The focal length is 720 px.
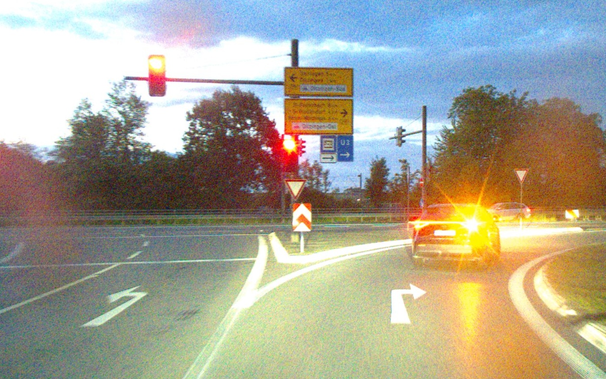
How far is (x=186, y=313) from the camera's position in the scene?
10.8 metres

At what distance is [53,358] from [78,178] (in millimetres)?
54619

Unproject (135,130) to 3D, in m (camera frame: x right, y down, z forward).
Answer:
(-14.37, -4.84, 62.81)

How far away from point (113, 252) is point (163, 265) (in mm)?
6339

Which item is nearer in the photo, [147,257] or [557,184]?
[147,257]

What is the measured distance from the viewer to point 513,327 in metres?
9.47

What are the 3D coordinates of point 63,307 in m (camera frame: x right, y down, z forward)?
(-3.93, 1.84, 11.95)

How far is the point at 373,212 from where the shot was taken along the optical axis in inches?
2947

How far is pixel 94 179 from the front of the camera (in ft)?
195

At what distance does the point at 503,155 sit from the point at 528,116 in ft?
17.4

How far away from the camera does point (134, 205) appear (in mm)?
61852

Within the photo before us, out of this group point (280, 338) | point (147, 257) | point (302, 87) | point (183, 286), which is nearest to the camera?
point (280, 338)

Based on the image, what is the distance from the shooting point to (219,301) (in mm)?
12048

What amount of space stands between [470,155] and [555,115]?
397 inches

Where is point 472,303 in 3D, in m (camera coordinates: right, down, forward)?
(2.82, 1.81, 11.76)

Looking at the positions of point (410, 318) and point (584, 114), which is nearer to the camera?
point (410, 318)

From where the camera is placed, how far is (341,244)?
23889 millimetres

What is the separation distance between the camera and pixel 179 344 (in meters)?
8.26

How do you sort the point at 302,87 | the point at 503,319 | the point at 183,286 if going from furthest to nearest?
the point at 302,87 → the point at 183,286 → the point at 503,319

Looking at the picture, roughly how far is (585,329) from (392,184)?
6713cm

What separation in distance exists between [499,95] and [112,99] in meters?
38.9

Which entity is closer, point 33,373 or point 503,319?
point 33,373

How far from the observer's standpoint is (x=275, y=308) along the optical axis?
35.9 ft
